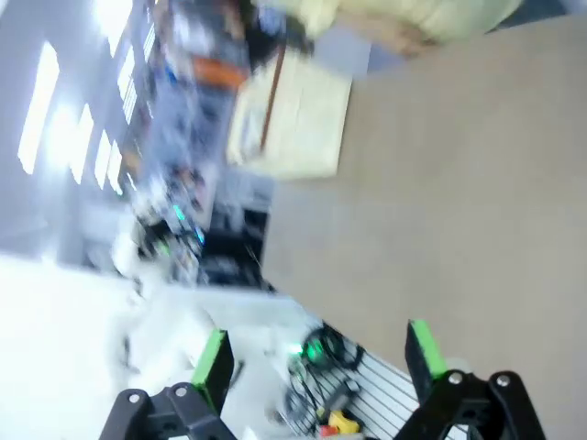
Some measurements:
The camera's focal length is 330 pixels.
less depth (pixel (560,318) vs pixel (385,116)): pixel (560,318)
d(pixel (560,318), pixel (405,206)) (m): 0.34
nearest pick (pixel (290,210), pixel (405,206)): pixel (405,206)
measured depth of pixel (492,119) (m): 0.41
pixel (550,280) distance from lens (m): 0.31
true distance pixel (492,119) to pixel (550,280) (m): 0.25
